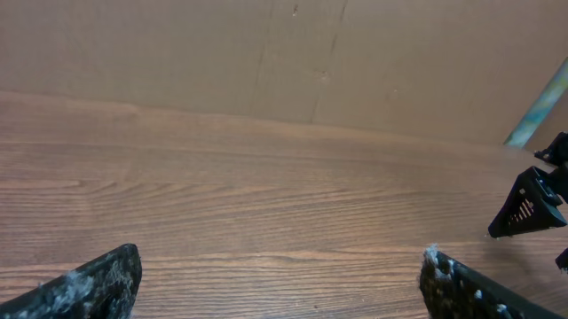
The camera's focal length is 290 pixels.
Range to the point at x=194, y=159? 44.1 centimetres
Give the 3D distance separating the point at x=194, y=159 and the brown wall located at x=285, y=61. 29.0 centimetres
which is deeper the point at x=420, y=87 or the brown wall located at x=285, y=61 The point at x=420, y=87
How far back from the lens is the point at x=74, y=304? 6.6 centimetres
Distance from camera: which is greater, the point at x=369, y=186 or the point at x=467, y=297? The point at x=369, y=186
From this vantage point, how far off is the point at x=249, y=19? 53.6 centimetres
